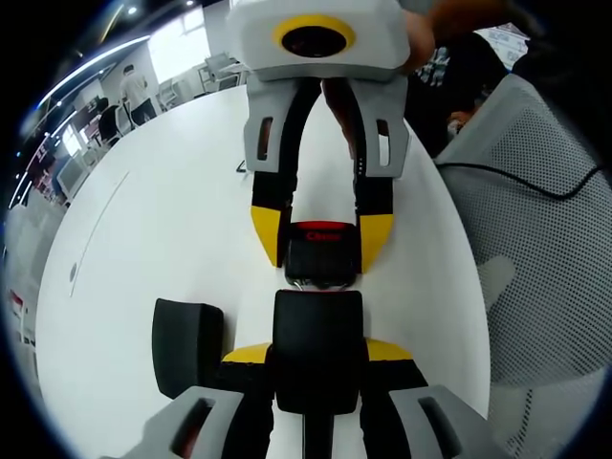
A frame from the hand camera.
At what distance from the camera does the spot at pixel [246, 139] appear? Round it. 4 in.
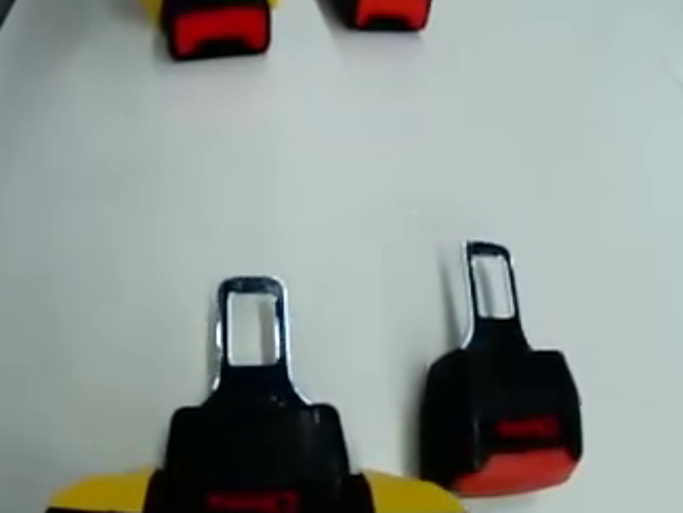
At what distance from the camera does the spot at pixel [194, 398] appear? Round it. 5 in.
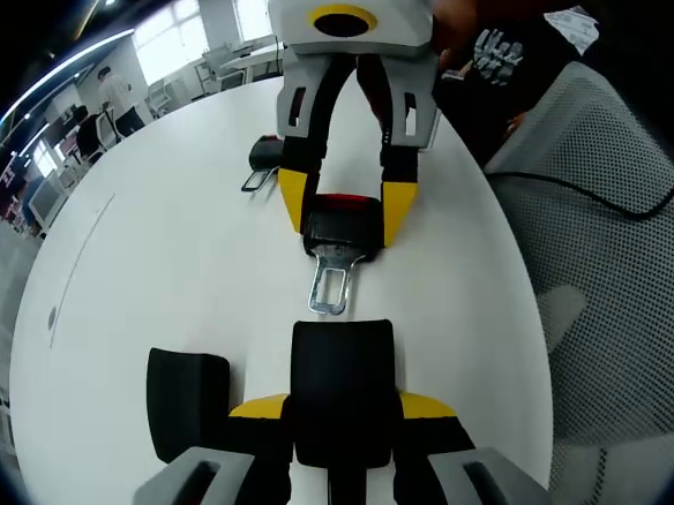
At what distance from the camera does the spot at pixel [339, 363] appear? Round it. 4 in.
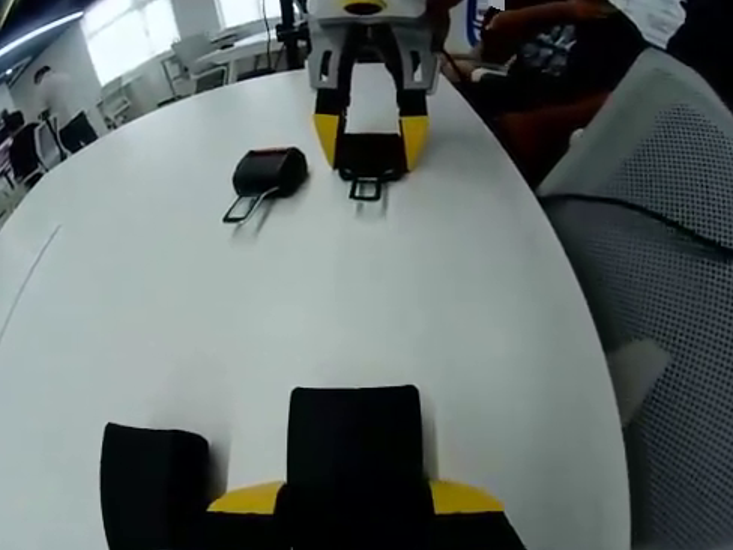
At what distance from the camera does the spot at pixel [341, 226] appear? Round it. 8 in.
